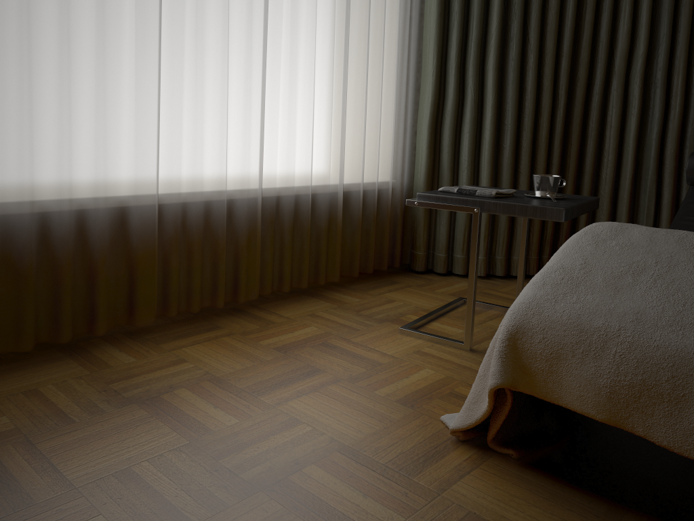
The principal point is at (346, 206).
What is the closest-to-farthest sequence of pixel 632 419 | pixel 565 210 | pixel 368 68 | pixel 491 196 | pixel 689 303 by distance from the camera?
1. pixel 632 419
2. pixel 689 303
3. pixel 565 210
4. pixel 491 196
5. pixel 368 68

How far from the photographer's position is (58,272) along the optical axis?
183 cm

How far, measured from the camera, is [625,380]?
3.76 ft

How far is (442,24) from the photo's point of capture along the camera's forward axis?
294cm

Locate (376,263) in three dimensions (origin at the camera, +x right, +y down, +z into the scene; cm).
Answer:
(15, 29, 300)

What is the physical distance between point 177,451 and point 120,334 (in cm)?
82

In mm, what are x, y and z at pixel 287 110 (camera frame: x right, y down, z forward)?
(-241, -389, 2437)

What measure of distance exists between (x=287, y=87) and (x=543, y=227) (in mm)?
1575

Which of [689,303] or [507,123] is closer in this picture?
[689,303]

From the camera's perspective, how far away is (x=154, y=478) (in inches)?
48.7

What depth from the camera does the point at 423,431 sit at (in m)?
1.48

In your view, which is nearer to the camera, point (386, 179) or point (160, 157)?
point (160, 157)

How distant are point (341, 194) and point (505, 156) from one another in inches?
35.4

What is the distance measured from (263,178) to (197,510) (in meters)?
1.45

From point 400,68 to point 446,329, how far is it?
4.43 ft

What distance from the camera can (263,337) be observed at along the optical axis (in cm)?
209

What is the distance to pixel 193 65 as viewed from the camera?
210 centimetres

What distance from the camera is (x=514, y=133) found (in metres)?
2.99

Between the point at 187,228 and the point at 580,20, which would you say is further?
the point at 580,20

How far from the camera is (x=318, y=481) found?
4.11 feet

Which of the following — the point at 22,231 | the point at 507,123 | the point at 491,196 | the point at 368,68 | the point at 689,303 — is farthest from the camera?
the point at 507,123

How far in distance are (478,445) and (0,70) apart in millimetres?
1600

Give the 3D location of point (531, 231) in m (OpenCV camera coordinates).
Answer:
(0.96, 0.13, 3.10)
